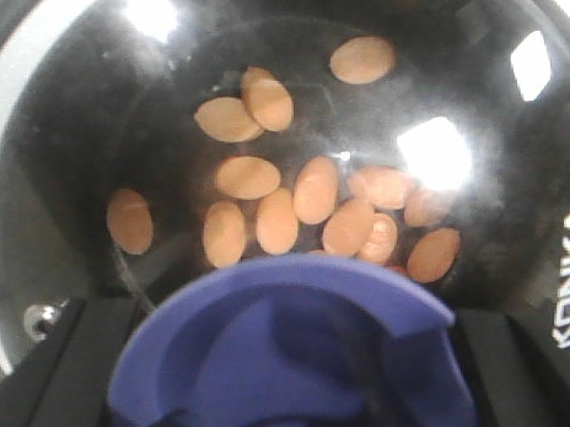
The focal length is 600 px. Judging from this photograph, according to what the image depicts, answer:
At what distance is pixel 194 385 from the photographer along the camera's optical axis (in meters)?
0.089

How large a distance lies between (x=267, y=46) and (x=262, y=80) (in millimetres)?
13

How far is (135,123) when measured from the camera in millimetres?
234

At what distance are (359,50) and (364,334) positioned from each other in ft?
0.544

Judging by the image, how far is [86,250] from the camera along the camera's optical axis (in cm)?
23.4

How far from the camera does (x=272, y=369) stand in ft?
0.295

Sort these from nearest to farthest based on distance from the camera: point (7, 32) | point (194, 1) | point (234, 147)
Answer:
1. point (7, 32)
2. point (194, 1)
3. point (234, 147)

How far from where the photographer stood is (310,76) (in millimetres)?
234

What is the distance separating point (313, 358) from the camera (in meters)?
0.089

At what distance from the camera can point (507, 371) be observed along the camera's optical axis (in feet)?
0.295

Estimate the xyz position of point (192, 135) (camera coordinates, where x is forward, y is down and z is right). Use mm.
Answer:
(237, -31, -36)

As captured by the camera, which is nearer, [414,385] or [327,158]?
[414,385]

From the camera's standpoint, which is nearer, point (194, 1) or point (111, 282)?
point (194, 1)

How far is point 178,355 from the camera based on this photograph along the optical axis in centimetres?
8.4

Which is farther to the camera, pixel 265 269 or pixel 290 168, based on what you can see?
pixel 290 168

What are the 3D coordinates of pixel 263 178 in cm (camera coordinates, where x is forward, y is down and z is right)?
(24.0, -1.4, -0.9)

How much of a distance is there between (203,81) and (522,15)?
11.6 cm

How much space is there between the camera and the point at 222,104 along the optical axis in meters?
0.235

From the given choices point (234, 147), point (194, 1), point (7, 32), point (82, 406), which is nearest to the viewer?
point (82, 406)

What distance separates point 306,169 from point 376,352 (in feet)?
0.512

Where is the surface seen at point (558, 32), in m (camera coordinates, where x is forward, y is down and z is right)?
(0.193, -0.058, 0.087)

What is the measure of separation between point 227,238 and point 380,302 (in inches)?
6.42

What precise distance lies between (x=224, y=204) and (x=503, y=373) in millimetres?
165
